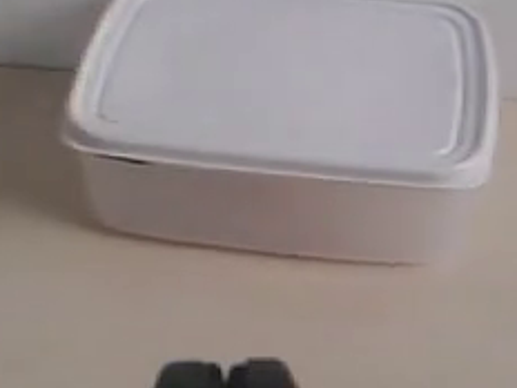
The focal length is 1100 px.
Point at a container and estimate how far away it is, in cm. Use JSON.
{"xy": [284, 112], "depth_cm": 49.4}
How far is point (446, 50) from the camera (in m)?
0.522
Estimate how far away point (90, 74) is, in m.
0.525
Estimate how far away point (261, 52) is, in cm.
53.1
